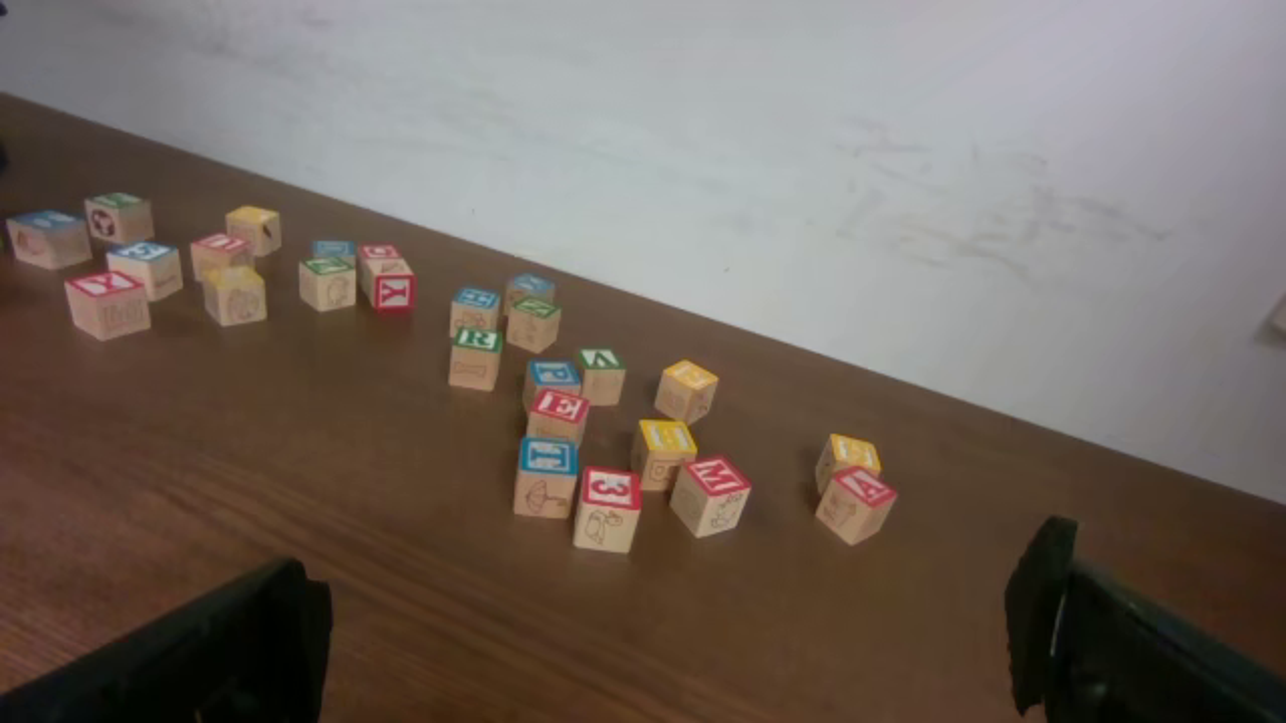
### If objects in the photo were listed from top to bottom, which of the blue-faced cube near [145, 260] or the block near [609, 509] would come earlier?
the blue-faced cube

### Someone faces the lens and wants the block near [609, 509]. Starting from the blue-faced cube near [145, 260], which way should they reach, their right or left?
left

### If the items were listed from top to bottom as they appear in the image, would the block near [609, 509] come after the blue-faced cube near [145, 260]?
yes

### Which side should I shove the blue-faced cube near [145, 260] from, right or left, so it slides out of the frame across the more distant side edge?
left

